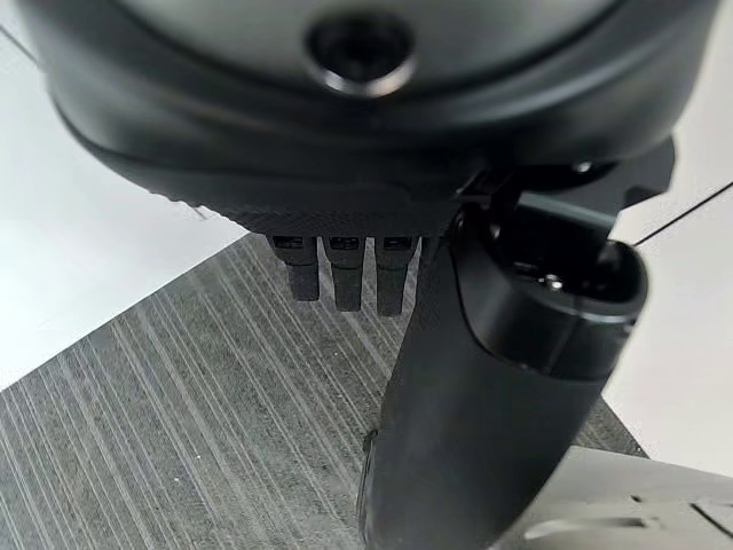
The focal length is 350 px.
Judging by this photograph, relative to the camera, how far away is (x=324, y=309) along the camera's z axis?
1.939 ft

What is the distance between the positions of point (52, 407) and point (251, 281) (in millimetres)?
376

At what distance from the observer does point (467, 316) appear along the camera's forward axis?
6.3 cm

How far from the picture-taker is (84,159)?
1.154 feet

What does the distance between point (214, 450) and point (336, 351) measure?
0.793 feet

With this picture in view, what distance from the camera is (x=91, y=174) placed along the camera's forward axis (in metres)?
0.37

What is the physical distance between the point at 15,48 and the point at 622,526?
0.45 m

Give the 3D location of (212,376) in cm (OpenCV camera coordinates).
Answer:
(-28.0, 14.2, 57.0)

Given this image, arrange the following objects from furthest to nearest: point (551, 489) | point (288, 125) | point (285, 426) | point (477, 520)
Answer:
point (285, 426), point (551, 489), point (477, 520), point (288, 125)

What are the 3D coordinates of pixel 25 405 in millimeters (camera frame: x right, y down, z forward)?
(-589, 189, 563)

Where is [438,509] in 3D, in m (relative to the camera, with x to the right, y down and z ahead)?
(0.012, 0.049, 0.077)

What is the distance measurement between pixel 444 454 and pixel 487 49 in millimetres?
71

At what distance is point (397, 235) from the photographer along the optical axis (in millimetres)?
84

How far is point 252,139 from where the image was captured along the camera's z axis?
0.05 meters

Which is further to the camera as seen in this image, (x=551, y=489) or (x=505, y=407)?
(x=551, y=489)

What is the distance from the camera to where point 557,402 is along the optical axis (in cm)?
6.1

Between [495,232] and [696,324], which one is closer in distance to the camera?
[495,232]

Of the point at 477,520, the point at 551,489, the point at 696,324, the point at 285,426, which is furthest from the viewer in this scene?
the point at 285,426

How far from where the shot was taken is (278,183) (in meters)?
0.06

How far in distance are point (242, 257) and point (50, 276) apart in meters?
0.25

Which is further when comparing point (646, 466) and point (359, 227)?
point (646, 466)

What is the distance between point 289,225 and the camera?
0.279 feet

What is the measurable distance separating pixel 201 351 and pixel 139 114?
1.988ft
